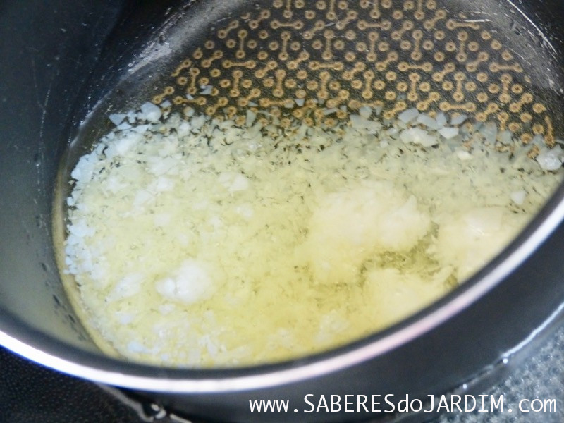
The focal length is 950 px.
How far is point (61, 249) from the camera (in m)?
0.288
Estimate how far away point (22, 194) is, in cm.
28.4
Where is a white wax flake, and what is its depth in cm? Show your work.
Pixel: (187, 283)
Opposite edges: (156, 288), (211, 279)
Size in pixels = √((211 - 156)² + (288 - 279)²) = 56 px
Physical size ≈ 1.6 cm
Distance = focal length × physical size / size in pixels = 950 × 1.6 / 56 = 27.1 cm
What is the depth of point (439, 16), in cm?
31.7
